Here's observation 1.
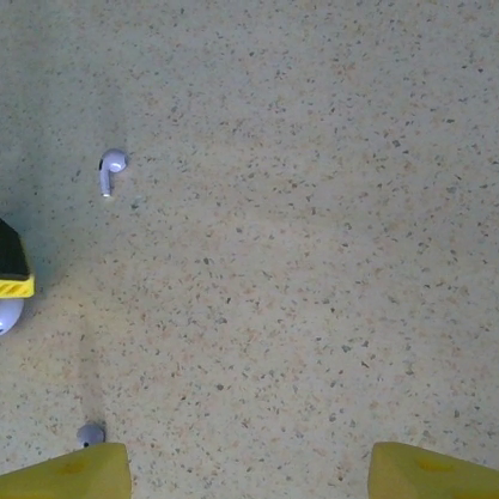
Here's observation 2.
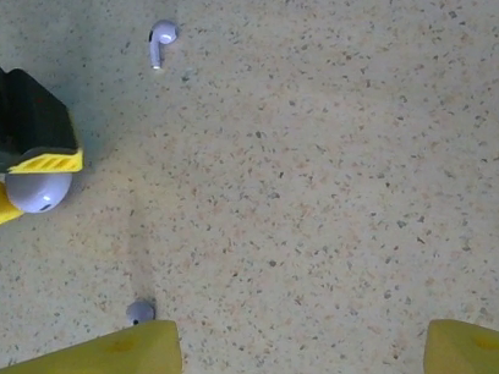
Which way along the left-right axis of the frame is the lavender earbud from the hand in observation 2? left
